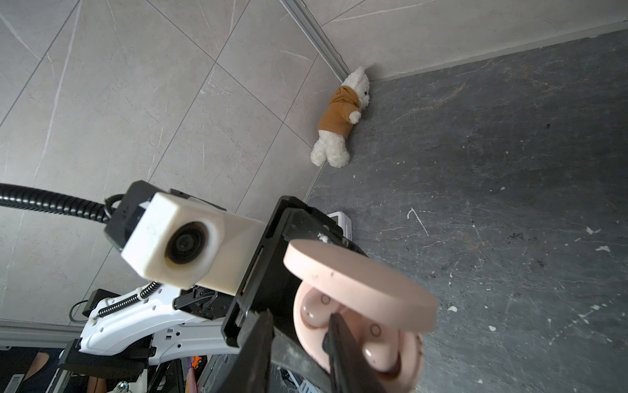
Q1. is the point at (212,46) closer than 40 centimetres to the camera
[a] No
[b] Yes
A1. [a]

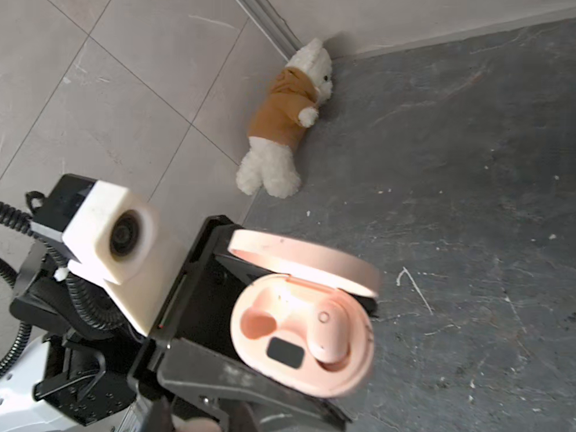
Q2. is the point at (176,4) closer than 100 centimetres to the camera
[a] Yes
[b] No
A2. [a]

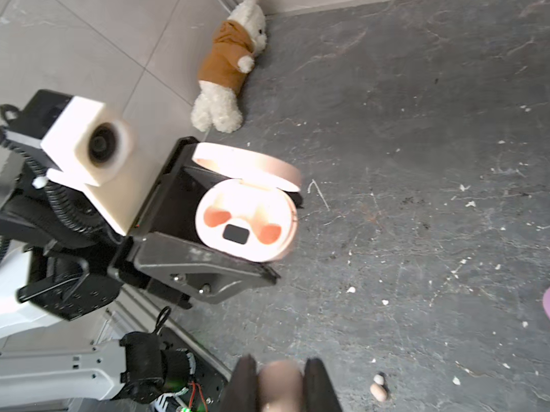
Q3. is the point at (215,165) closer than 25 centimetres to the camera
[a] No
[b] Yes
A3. [b]

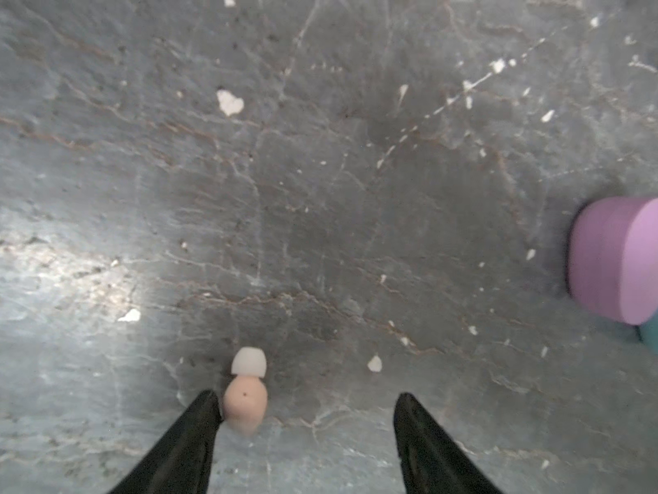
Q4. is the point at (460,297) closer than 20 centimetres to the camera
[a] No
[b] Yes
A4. [b]

